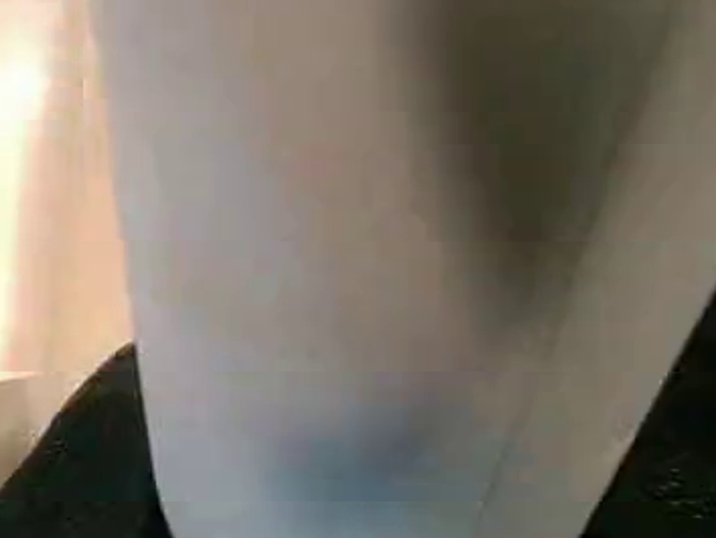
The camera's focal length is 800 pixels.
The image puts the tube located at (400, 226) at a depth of 49 millimetres.
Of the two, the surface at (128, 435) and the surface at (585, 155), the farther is the surface at (128, 435).
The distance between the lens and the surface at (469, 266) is 51 millimetres.
